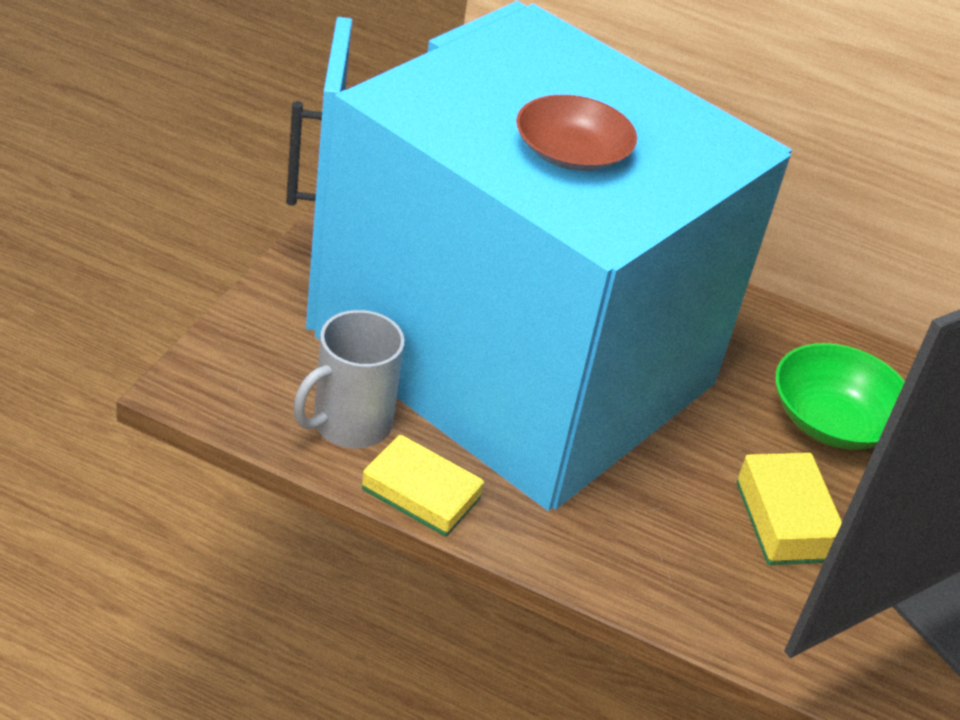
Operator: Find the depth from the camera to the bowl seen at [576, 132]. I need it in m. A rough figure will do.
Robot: ~1.3 metres
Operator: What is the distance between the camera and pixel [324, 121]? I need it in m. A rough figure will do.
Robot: ~1.4 metres
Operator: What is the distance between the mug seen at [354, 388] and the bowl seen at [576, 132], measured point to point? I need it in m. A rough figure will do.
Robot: ~0.3 metres
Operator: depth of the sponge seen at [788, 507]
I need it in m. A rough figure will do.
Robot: ~1.4 metres
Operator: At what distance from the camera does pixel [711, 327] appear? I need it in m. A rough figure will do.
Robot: ~1.5 metres
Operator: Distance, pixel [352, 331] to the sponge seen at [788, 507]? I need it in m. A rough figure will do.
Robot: ~0.4 metres
